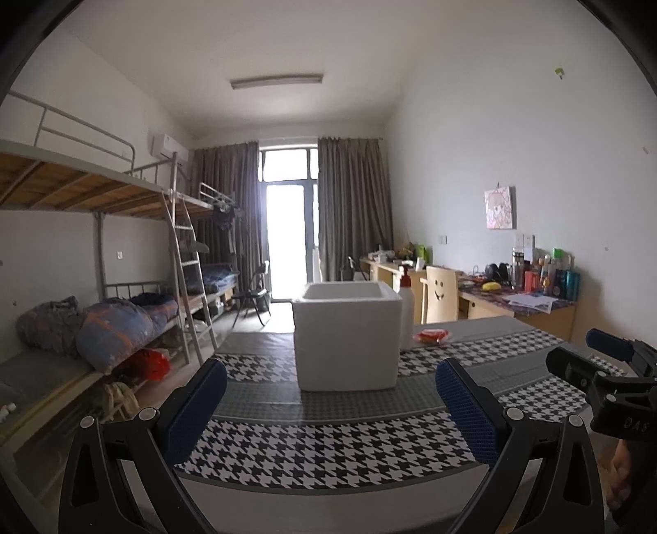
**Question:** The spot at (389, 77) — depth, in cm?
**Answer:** 219.6 centimetres

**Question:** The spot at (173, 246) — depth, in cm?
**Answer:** 158.7 centimetres

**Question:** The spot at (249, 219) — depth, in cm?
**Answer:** 352.6 centimetres

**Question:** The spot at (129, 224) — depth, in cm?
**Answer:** 208.4 centimetres

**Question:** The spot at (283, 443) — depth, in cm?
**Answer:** 26.2 centimetres

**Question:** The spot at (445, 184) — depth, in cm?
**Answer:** 206.4 centimetres

